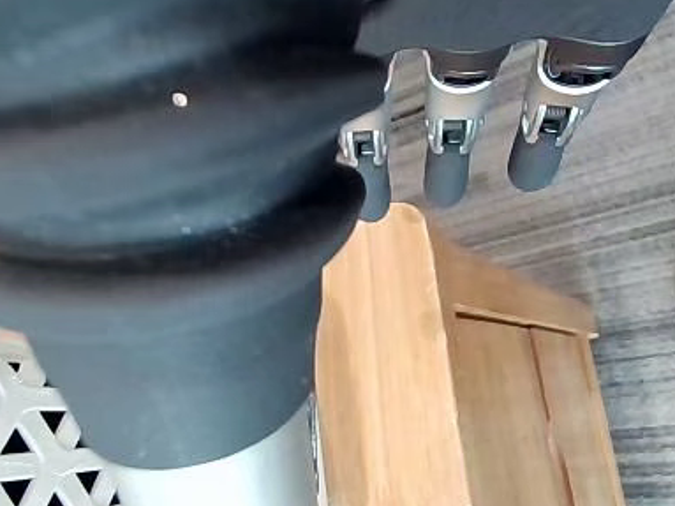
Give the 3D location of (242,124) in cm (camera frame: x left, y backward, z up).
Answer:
(0.8, -4.8, 1.1)

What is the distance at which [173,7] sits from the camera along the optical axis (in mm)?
42

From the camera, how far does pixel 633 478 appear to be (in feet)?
1.856

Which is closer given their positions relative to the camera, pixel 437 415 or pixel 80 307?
pixel 80 307

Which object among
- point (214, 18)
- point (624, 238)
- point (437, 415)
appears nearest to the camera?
point (214, 18)

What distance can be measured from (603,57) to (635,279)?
0.545m

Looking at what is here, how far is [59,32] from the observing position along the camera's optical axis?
4.1 cm

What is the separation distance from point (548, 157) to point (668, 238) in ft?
1.644

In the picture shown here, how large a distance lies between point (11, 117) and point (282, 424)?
44 millimetres

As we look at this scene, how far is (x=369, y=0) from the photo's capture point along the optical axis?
6.4 centimetres

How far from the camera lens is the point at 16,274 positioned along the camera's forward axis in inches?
2.12

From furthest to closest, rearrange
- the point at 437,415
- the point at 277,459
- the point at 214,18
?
1. the point at 437,415
2. the point at 277,459
3. the point at 214,18

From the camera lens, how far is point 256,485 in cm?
6.8

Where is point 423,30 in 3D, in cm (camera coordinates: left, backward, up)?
(-1.4, -8.3, 3.5)

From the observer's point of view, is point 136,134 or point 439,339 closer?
point 136,134

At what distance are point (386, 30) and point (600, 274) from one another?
0.591m

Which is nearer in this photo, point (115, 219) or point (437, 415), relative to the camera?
point (115, 219)

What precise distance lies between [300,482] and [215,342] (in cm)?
2.8

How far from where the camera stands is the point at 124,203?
49mm

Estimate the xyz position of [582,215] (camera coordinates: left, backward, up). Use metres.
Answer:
(-0.288, -0.606, 0.043)

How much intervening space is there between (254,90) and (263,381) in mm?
33

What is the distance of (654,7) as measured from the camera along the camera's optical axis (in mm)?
80

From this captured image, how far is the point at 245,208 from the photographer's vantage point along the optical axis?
54mm
